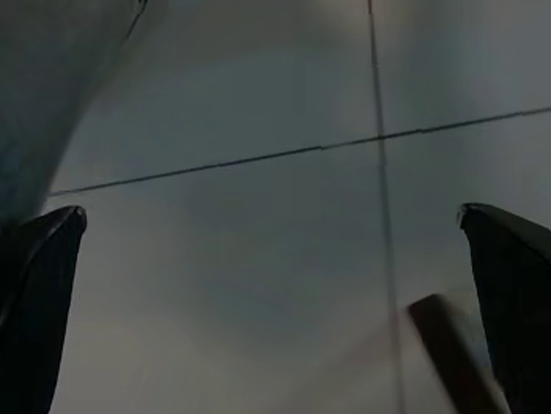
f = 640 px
Query: Roughly how far is the spot at pixel (x=502, y=295) from the spot at pixel (x=395, y=106) in the actual scene in centimeters?
Result: 56.9
Query: Which object has the greater depth, the spot at pixel (x=502, y=295) or the spot at pixel (x=395, y=106)?
Result: spot at pixel (x=395, y=106)
Query: Is distance camera to the spot at pixel (x=480, y=254) smaller than 6 centimeters?
Result: no
Query: Distance from camera to the spot at pixel (x=493, y=213) minus distance to the spot at pixel (x=43, y=350): what is it in centimeters?
Result: 2.4
Query: How far is the spot at pixel (x=395, y=136) from where the picture was taken in centimeters?
Result: 67.1
